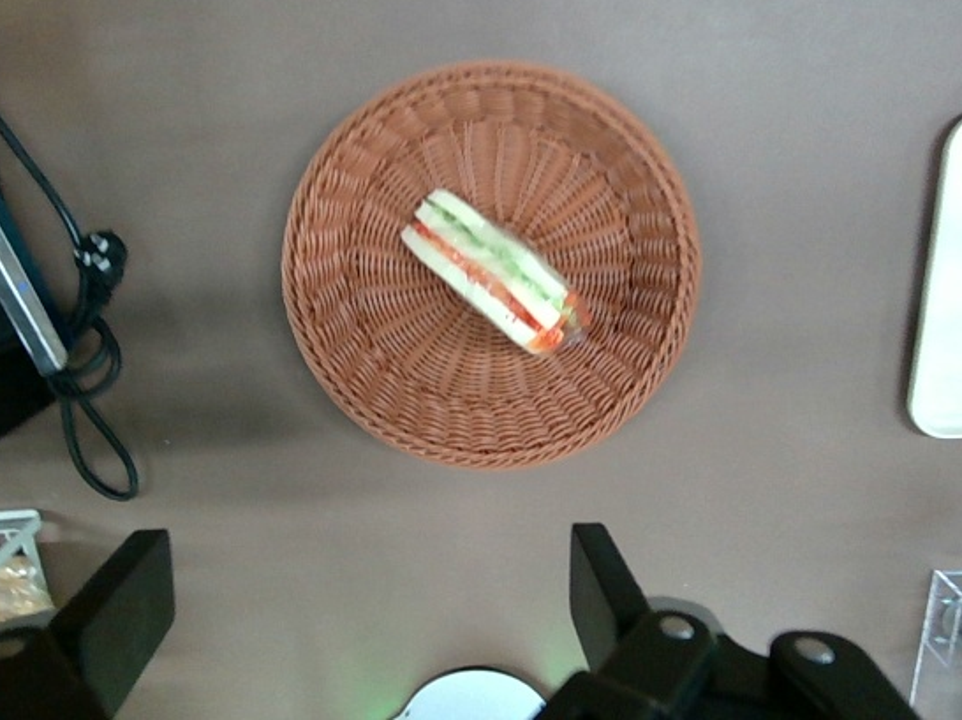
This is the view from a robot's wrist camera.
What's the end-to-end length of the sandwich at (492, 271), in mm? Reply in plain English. At its longest, the sandwich at (492, 271) measures roughly 156 mm.
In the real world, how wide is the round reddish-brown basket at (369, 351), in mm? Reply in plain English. The round reddish-brown basket at (369, 351) measures 293 mm across.
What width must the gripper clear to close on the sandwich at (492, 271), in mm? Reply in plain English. The real-world width of the sandwich at (492, 271) is close to 54 mm.
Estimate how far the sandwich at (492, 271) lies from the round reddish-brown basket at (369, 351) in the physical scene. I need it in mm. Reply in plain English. As the crow flies, the round reddish-brown basket at (369, 351) to the sandwich at (492, 271) is 144 mm.
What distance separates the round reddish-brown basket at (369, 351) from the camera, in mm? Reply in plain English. The distance between the lens and the round reddish-brown basket at (369, 351) is 534 mm.
